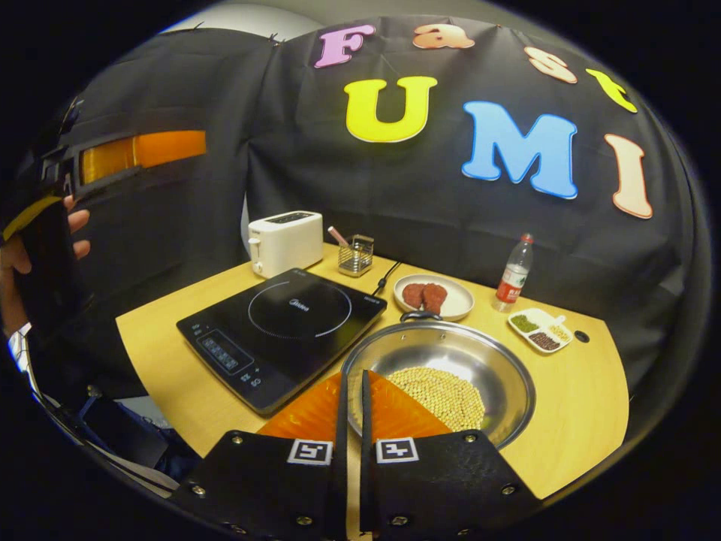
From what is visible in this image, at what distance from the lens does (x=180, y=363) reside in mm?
284

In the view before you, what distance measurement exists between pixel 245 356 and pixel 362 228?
25.44 inches

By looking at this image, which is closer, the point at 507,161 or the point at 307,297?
the point at 307,297

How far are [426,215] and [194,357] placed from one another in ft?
2.376

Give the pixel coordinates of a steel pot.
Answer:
[499, 367]

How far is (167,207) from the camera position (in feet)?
2.667

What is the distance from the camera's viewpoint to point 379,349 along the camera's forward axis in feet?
1.111

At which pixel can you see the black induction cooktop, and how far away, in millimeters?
(283, 323), 368 millimeters

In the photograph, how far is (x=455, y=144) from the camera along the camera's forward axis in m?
0.585

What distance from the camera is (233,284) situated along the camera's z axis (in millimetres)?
550

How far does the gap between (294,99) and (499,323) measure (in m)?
1.126

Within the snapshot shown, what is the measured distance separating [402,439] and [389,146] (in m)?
0.813

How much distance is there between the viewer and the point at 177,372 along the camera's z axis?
0.265 meters

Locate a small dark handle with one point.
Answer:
(421, 315)

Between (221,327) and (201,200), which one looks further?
(201,200)

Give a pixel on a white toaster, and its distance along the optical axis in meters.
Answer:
[285, 240], 0.566 meters

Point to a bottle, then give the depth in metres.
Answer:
[515, 270], 0.501 metres

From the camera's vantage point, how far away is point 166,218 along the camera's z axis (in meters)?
0.824

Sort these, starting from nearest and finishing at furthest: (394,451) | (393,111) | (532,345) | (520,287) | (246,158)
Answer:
(394,451) < (532,345) < (520,287) < (393,111) < (246,158)

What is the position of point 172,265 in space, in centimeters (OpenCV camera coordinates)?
(-91.6, -3.5, 91.2)

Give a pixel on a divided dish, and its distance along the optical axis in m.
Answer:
[540,330], 0.437 m

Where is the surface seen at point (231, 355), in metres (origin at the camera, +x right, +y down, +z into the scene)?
(-0.178, 0.133, 0.279)

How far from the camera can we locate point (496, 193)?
0.582 m
